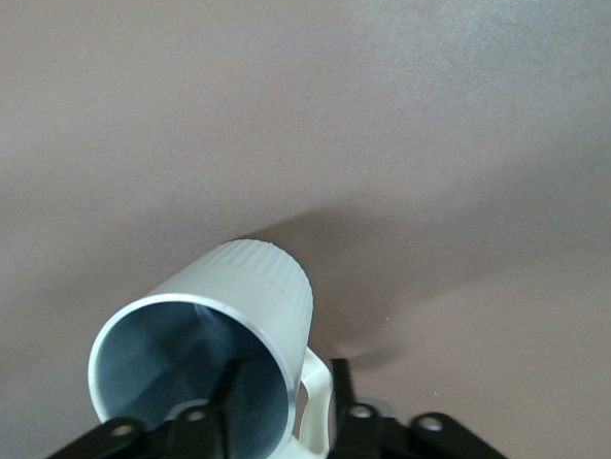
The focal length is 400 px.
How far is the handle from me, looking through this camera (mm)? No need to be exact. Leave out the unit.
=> 213
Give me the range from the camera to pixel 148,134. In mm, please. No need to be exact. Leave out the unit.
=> 226
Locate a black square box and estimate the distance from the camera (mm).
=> no black square box in this image
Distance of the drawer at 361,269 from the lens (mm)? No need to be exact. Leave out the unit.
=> can't see any drawer
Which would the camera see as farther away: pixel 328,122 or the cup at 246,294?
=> pixel 328,122
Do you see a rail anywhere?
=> no
